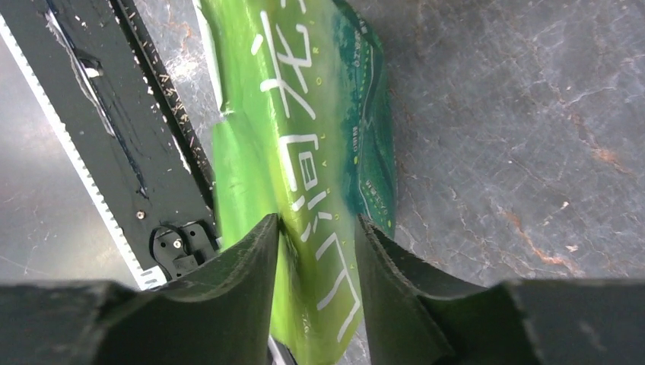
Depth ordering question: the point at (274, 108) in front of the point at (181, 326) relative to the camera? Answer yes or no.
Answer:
no
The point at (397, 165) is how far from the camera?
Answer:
approx. 33 cm
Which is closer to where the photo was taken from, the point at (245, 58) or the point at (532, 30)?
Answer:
the point at (245, 58)
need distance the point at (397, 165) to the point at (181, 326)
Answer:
approx. 30 cm
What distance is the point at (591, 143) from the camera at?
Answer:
approx. 31 cm
